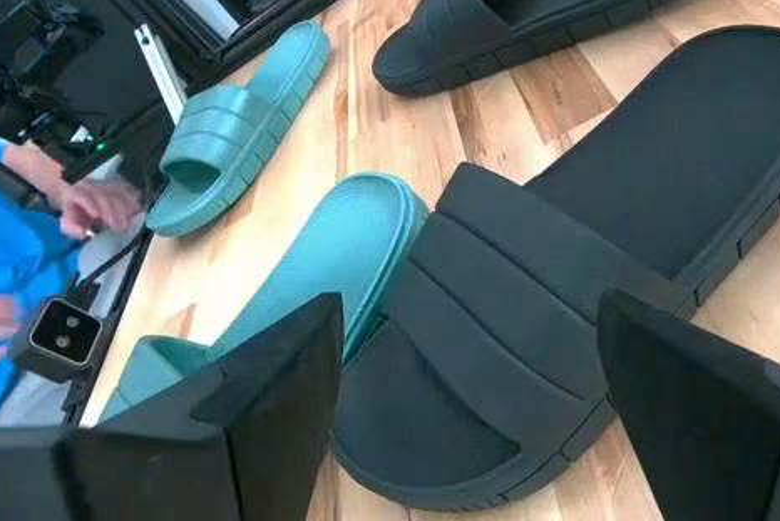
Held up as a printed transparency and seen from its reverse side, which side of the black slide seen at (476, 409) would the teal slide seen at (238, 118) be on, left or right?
right
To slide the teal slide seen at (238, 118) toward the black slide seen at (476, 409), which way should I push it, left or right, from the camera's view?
right
